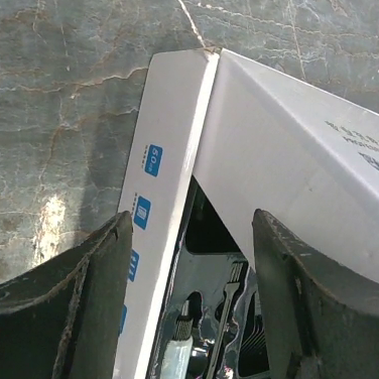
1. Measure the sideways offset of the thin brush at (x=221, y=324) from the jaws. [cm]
Roughly 1.7 cm right for the thin brush at (x=221, y=324).
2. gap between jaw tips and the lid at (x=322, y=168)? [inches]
Estimated at 2.0 in.
